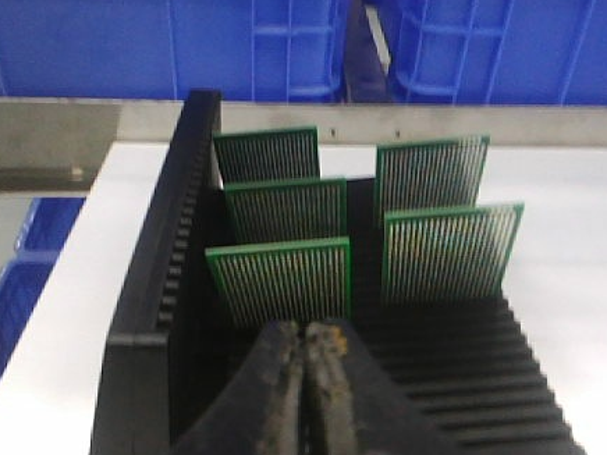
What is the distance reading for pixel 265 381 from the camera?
0.10 m

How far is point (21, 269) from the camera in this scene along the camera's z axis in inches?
37.74

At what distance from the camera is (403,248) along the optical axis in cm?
31.3

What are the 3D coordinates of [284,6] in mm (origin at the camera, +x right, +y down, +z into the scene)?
(-15, -171, 525)

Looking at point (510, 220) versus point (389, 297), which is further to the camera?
point (389, 297)

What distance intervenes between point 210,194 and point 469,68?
12.18 inches

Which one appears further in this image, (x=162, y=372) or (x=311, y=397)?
(x=162, y=372)

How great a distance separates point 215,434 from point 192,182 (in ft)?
0.82

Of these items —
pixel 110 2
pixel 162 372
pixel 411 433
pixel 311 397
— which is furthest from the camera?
pixel 110 2

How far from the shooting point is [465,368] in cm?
31.1

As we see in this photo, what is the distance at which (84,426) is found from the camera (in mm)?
318

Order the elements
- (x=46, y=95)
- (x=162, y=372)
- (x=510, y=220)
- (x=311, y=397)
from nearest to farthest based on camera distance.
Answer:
(x=311, y=397)
(x=162, y=372)
(x=510, y=220)
(x=46, y=95)

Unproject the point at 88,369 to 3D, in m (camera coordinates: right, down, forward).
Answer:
(-0.109, 0.072, 0.349)

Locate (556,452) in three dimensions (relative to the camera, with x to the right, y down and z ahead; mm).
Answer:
(98, 87, 268)

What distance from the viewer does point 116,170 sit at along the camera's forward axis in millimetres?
533

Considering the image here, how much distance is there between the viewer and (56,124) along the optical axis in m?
0.57

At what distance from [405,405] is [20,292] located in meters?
0.97

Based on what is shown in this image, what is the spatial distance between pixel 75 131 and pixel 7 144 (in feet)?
0.20

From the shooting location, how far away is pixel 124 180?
52.0 cm

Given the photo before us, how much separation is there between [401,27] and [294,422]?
52.5cm

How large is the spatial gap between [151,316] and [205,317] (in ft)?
0.29

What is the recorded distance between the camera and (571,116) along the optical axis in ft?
1.94

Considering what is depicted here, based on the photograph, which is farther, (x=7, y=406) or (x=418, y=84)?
(x=418, y=84)
